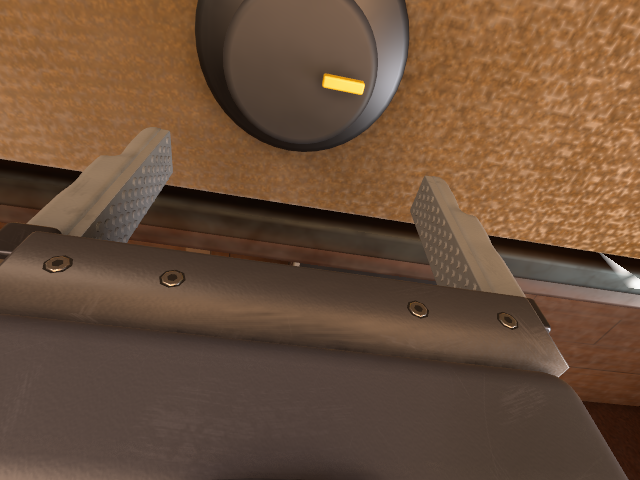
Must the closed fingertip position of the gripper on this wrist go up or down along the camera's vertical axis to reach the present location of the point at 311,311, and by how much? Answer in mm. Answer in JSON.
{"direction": "down", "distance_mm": 44}

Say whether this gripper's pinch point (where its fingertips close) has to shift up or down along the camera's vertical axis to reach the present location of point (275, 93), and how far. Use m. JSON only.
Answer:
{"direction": "up", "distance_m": 0.036}

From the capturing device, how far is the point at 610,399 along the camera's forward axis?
1945 mm

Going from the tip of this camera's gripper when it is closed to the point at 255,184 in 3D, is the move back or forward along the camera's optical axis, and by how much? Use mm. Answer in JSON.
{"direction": "forward", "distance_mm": 82}

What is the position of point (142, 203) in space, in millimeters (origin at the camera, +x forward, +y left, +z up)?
(128, 64, 13)

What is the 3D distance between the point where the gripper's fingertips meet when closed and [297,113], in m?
0.029

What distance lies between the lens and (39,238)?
0.233ft

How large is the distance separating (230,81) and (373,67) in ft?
0.206

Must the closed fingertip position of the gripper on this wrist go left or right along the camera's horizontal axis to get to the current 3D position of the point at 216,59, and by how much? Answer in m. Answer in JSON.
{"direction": "left", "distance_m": 0.044}

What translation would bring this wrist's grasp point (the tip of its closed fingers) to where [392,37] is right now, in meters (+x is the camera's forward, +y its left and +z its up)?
(0.017, -0.045, 0.071)

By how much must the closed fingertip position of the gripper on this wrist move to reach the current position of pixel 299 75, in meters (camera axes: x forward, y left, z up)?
(-0.005, 0.000, 0.042)

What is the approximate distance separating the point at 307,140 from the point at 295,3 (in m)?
0.056

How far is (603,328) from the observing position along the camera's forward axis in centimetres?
155.5

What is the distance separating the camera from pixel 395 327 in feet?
0.233

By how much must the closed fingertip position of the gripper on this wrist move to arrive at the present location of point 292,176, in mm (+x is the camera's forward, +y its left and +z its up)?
(79, 9, 13)

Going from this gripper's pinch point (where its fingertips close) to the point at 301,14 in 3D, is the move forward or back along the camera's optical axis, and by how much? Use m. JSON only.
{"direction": "back", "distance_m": 0.019}

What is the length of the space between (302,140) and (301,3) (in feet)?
0.184

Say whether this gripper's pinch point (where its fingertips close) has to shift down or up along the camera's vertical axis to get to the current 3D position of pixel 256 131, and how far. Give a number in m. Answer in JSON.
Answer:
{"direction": "up", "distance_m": 0.033}

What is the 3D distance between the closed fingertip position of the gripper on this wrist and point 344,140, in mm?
64

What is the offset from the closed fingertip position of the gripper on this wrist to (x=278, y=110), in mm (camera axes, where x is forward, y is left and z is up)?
(5, 10, 30)
